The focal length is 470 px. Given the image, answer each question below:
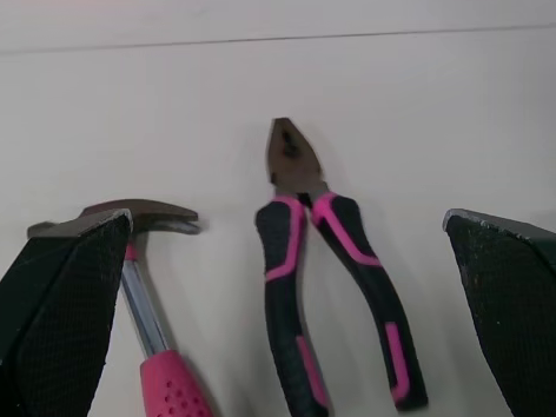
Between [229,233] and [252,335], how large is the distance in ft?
0.160

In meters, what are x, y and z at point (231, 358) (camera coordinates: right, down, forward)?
(-0.018, 0.058, 0.179)

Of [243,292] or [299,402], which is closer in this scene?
[299,402]

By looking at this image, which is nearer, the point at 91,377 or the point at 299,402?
the point at 91,377

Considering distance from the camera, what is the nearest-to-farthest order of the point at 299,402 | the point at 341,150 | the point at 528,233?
the point at 528,233
the point at 299,402
the point at 341,150

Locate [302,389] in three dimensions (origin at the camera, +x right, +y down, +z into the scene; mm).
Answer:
(8, 64, 168)

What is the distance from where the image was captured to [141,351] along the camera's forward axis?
17.7 centimetres

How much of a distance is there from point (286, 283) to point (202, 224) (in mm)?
51

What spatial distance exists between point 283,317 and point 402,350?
1.81 inches

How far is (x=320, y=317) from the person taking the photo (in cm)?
19.3

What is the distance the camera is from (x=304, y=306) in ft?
0.641

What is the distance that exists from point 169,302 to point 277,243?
52 millimetres

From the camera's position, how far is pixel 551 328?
7.1cm

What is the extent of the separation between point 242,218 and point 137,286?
0.058 metres

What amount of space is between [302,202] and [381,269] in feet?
0.163

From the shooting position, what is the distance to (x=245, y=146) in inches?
9.77

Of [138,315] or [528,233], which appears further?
[138,315]

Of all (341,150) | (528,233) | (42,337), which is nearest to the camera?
(42,337)

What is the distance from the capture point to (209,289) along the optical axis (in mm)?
195

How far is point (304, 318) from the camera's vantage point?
19.2 cm

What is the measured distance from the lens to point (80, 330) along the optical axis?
0.234 ft

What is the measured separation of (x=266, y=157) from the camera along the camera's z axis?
240 mm

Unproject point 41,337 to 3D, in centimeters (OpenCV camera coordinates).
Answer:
(-3.1, 1.7, 6.0)
